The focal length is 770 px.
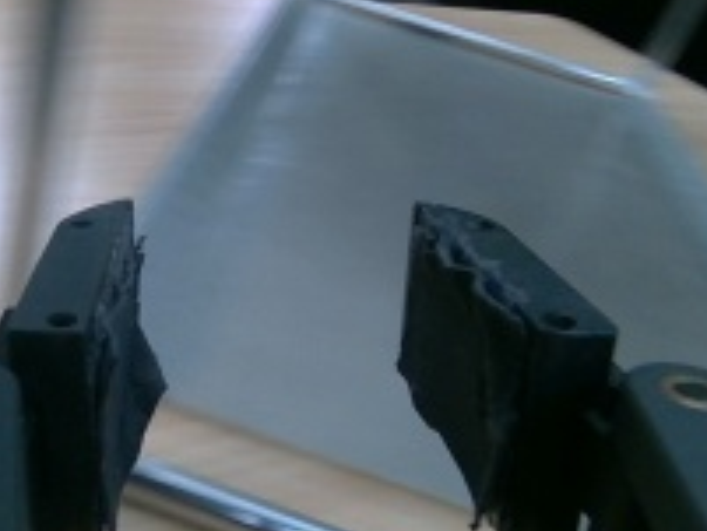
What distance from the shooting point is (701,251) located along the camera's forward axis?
0.403m

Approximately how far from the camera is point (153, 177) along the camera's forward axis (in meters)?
0.297

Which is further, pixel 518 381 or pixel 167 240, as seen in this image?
pixel 167 240

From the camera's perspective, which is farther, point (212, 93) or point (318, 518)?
point (212, 93)

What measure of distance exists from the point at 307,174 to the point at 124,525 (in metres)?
0.201

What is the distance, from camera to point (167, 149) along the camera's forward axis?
31.8 cm

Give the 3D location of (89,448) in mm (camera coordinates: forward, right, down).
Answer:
(74, -26, 19)

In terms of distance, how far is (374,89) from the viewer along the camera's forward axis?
456 mm

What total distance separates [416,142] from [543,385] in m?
0.337

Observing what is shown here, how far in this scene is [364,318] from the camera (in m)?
0.267

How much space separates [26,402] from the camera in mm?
71

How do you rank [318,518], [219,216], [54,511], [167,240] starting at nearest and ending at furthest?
[54,511] → [318,518] → [167,240] → [219,216]

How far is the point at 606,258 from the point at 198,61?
22.6 cm

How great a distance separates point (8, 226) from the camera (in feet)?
0.791

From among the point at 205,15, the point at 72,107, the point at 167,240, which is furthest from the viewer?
the point at 205,15

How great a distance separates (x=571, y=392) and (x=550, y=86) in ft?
1.676

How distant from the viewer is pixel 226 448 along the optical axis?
0.200m

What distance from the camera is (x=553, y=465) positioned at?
84 mm

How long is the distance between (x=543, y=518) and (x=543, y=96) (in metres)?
0.481

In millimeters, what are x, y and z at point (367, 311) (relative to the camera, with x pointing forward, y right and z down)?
(272, 4, 16)

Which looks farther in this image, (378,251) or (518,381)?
(378,251)

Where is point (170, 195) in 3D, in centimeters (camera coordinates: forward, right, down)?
(29.0, -7.1, -2.7)

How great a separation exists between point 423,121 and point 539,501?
1.201 ft
